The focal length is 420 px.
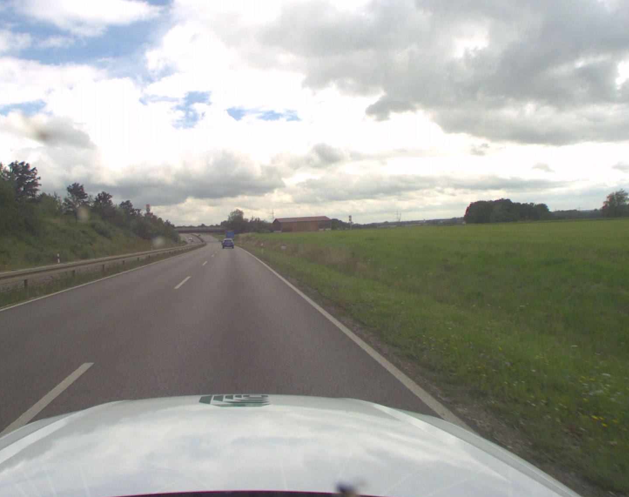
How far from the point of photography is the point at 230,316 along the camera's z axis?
802 cm

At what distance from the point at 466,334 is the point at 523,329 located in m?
1.68

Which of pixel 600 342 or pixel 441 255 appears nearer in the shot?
pixel 600 342

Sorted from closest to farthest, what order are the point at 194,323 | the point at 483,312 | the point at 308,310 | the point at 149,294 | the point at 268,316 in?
the point at 194,323 < the point at 268,316 < the point at 308,310 < the point at 483,312 < the point at 149,294

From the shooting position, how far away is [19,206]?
44079 millimetres

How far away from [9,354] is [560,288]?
10.6 metres

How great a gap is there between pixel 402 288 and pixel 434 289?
5.76 feet

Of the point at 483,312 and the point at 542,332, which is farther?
the point at 483,312

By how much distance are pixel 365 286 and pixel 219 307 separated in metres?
6.85

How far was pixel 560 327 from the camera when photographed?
27.4ft

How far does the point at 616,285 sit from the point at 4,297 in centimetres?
1437

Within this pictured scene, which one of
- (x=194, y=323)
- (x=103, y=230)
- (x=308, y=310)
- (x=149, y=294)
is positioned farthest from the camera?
(x=103, y=230)

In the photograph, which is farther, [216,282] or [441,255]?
[441,255]

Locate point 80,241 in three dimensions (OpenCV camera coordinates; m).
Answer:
(-31.38, -0.81, 51.32)

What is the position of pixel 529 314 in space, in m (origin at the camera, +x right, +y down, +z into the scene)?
(4.02, 1.26, 9.36)

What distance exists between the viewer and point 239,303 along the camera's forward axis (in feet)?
31.6

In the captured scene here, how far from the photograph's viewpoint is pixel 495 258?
14319 mm

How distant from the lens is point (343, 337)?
654 centimetres

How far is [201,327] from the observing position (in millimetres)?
6992

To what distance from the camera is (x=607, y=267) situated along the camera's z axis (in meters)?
10.5

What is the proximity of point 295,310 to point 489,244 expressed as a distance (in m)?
13.8

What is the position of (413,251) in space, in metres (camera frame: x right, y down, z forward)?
(4.01, 0.11, 19.60)

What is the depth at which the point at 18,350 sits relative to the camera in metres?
5.25
